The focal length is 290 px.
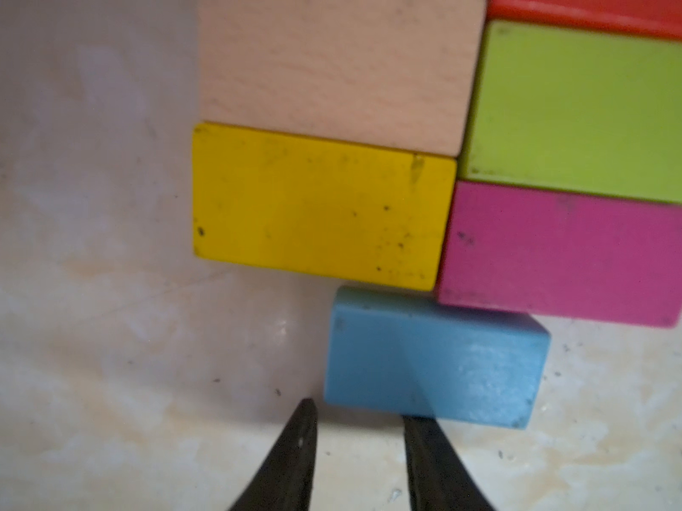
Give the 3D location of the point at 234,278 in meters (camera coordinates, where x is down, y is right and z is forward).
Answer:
(0.007, -0.032, 0.090)

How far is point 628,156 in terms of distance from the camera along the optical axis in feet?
0.195

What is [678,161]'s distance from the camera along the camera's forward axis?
0.192 feet

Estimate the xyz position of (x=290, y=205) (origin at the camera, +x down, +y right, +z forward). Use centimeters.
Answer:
(-1.1, -1.1, 6.8)

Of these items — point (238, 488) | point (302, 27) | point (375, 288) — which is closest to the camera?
point (302, 27)

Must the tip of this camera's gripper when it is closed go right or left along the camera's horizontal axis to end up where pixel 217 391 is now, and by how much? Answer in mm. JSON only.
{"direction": "left", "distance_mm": 47}

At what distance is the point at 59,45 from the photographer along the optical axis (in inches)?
3.10

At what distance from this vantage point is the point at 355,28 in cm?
5.9

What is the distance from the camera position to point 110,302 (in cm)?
9.6

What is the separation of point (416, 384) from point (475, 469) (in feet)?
0.165

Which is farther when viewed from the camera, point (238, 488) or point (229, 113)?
point (238, 488)

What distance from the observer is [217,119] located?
0.216ft

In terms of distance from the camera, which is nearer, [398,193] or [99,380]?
[398,193]

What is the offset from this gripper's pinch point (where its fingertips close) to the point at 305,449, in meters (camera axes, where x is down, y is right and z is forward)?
(0.000, -0.016, -0.015)

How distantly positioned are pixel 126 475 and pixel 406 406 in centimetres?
10.9

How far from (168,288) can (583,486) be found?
15.4 centimetres

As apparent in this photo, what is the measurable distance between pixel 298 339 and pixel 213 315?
27 mm

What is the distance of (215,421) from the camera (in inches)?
4.07

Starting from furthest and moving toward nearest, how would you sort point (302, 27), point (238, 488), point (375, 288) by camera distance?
point (238, 488), point (375, 288), point (302, 27)

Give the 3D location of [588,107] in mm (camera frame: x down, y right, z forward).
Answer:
(-30, 53, 58)

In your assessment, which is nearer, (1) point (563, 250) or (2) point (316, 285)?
(1) point (563, 250)

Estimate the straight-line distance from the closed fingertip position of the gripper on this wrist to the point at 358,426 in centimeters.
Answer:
0.6

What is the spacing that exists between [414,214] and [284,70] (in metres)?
0.041

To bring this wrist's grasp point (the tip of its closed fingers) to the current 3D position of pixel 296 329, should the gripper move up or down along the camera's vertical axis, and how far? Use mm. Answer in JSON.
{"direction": "up", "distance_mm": 28}

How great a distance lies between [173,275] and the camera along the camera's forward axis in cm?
9.1

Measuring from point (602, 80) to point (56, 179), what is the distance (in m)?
0.140

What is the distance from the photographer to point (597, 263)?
0.065m
